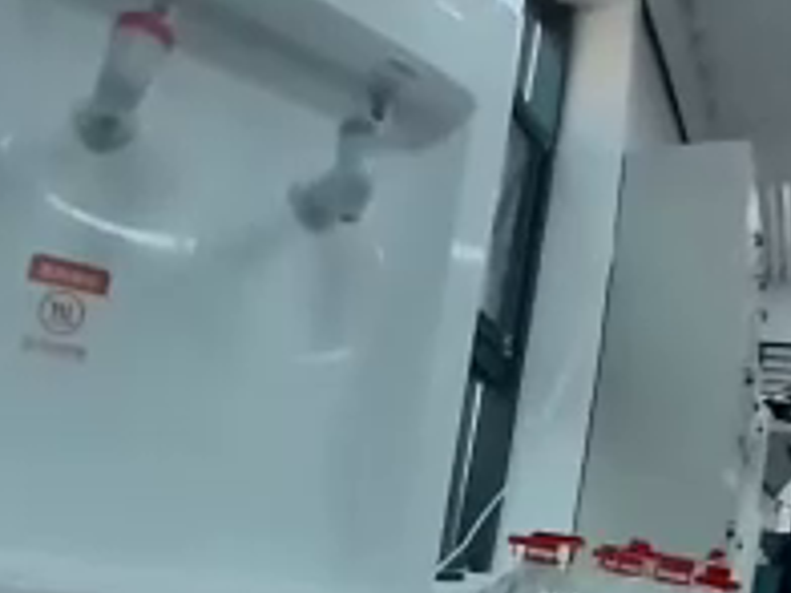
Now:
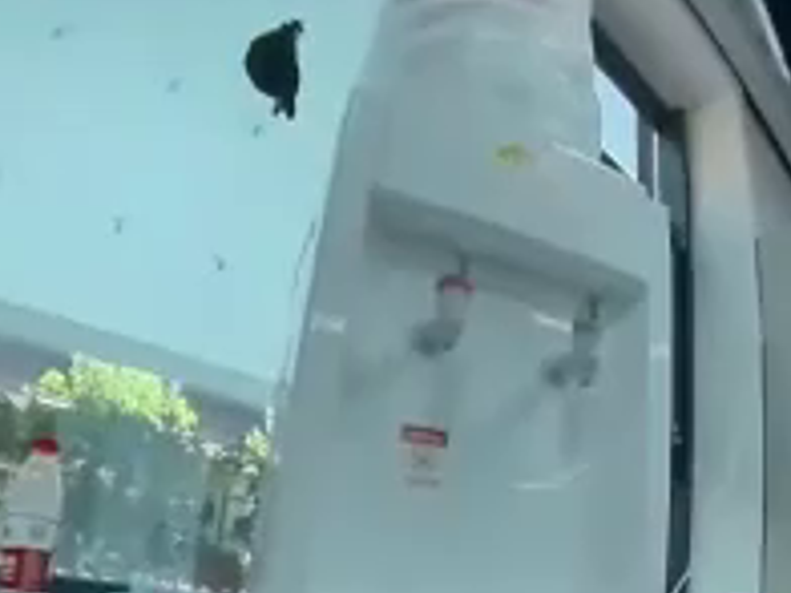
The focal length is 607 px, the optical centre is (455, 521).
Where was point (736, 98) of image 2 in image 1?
[633, 8]
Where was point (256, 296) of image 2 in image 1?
hidden
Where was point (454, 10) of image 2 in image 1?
out of view
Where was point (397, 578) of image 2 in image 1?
out of view
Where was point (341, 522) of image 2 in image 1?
out of view
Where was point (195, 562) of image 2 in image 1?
out of view
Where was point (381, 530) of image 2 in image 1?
out of view
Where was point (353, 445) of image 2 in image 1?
out of view
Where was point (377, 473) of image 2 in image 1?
out of view
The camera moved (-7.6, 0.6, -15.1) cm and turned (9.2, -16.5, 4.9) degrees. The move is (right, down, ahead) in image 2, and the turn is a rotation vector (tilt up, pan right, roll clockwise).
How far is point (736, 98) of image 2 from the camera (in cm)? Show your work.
Match in image 1: (633, 8)
Lens distortion: too large to triangulate
Depth: about 206.1 cm
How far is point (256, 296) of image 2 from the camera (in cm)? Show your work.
Match in image 1: hidden, so can't triangulate
Depth: about 101.6 cm
